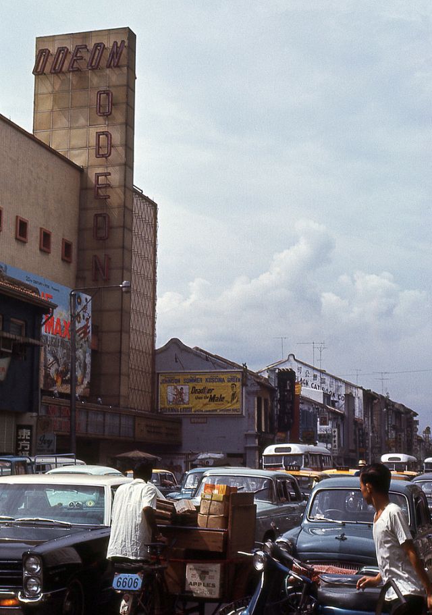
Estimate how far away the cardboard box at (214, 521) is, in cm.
989.8
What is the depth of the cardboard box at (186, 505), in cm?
1014.8
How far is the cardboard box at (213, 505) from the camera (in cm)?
997.7
